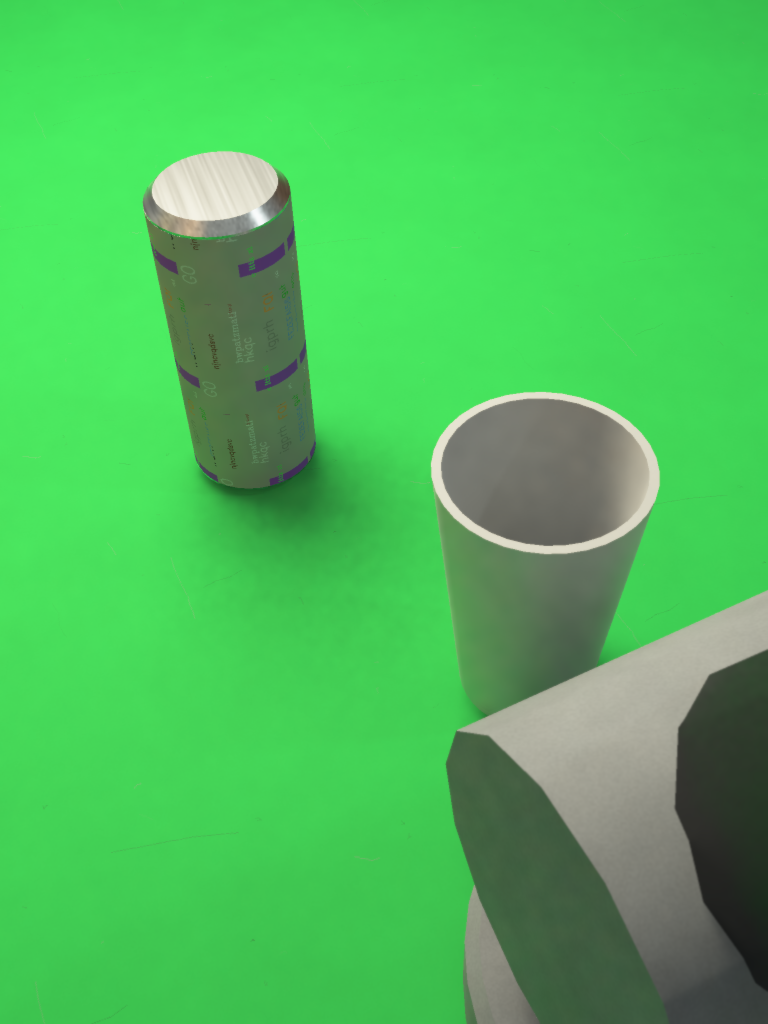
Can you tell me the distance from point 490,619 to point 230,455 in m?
0.159

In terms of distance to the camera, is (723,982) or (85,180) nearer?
(723,982)

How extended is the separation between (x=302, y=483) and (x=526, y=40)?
0.419 meters

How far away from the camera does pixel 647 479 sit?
35.8cm

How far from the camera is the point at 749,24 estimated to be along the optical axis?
0.780 metres

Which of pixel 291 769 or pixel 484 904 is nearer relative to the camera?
pixel 484 904

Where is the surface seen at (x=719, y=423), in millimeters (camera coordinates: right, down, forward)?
(149, -39, 524)

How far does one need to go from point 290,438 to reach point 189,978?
0.703 feet

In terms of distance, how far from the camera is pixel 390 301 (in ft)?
1.938

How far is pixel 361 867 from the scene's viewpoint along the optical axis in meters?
0.387

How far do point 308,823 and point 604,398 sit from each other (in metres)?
0.244

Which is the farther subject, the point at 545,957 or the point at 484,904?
the point at 484,904

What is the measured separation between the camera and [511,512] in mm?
412

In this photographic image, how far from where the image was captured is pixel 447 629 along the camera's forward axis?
1.482ft

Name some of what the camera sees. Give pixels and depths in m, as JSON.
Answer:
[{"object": "cup", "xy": [543, 499], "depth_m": 0.408}]

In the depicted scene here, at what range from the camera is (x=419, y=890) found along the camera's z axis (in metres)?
0.381

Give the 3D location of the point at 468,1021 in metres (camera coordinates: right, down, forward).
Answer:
(0.025, 0.148, 0.343)

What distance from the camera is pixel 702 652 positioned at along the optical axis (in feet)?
0.879
